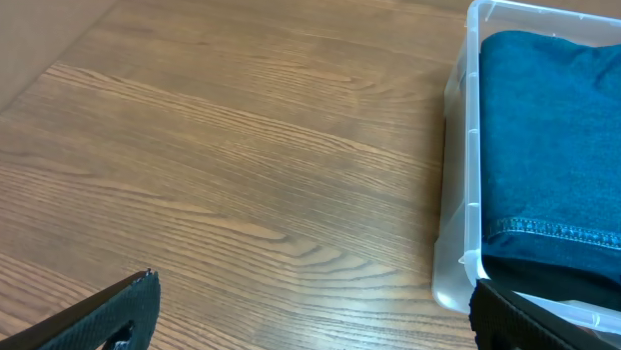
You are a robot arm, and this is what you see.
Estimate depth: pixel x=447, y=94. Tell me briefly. Close to 49.4cm.
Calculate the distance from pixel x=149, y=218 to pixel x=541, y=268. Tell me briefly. ~42.9cm
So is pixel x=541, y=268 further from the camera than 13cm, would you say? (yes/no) yes
